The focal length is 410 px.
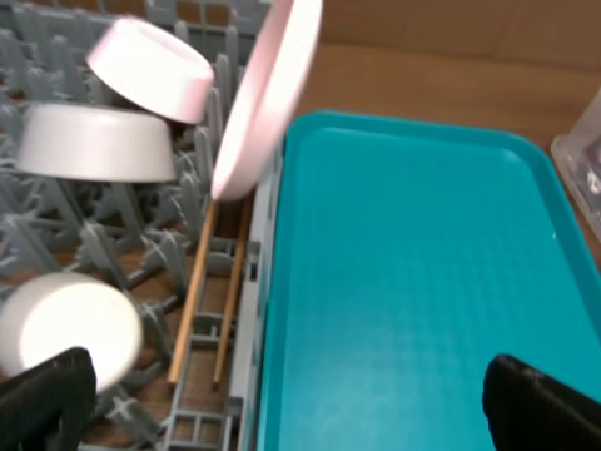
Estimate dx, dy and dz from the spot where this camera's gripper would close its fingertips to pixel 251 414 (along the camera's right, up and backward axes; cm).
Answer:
(-2.5, -7.4, -13.6)

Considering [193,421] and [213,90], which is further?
[213,90]

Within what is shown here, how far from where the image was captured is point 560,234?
0.420 metres

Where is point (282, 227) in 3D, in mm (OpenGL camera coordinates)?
(-17, -2, -383)

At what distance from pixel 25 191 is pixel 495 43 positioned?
63.3 centimetres

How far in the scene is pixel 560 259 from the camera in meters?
0.405

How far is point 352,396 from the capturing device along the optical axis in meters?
0.304

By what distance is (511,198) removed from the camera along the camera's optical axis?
446 mm

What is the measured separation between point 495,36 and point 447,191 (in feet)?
1.008

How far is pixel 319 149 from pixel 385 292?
0.596ft

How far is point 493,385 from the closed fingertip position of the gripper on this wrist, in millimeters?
47

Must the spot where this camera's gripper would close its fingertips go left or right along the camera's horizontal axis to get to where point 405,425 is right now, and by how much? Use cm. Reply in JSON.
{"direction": "right", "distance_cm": 7.9}

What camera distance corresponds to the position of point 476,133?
19.08 inches

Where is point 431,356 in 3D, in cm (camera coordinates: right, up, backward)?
(10.6, -10.6, -33.0)

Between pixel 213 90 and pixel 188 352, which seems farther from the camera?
pixel 213 90

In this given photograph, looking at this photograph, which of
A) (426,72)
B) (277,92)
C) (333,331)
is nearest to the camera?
(277,92)

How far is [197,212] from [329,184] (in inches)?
6.29

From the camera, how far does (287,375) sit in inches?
12.09

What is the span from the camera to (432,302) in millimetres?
359

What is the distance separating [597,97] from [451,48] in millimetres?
238

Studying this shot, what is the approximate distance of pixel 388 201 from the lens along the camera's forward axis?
424mm

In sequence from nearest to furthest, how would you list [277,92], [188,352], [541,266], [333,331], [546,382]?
[546,382], [277,92], [188,352], [333,331], [541,266]

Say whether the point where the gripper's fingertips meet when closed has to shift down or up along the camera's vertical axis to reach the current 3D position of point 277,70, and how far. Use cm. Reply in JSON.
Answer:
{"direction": "up", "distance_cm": 12.2}

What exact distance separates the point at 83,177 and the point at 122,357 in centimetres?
12.8

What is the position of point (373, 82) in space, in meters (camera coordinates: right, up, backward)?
(0.099, 0.194, -0.552)

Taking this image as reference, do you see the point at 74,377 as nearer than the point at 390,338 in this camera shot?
Yes

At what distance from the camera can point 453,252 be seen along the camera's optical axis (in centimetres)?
39.5
